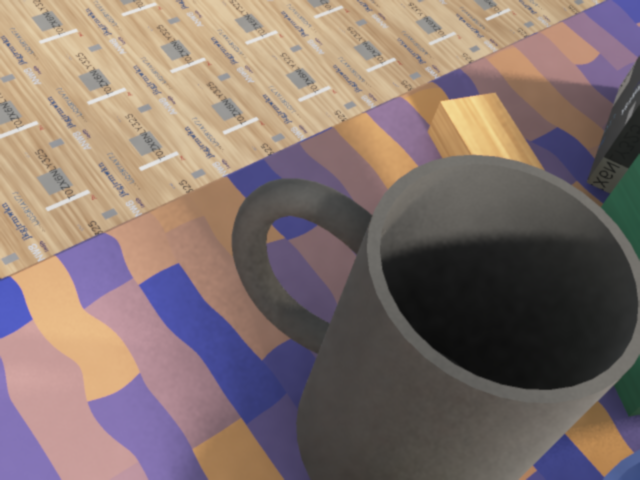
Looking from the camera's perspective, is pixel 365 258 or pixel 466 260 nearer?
pixel 365 258

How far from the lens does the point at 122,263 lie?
297 mm

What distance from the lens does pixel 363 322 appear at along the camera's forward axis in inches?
8.04

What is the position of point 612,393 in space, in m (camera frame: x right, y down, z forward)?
(0.099, 0.052, 0.304)

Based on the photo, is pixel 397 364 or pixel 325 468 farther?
pixel 325 468

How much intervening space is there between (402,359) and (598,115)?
0.231m

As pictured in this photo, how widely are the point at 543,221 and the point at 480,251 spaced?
2.4 cm

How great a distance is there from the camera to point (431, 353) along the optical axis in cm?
18.8

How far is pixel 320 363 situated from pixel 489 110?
149 mm

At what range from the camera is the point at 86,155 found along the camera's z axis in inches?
57.01

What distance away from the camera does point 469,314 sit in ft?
0.901

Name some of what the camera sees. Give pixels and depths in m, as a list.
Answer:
- mug (473, 296): 0.268 m

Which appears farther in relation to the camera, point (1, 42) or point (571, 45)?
point (1, 42)

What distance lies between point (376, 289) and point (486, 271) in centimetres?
7.2

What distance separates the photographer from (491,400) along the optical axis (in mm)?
187

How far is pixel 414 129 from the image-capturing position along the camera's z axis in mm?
359

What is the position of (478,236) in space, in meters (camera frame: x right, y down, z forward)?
(0.044, -0.001, 0.247)

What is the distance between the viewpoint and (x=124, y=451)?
0.854 feet
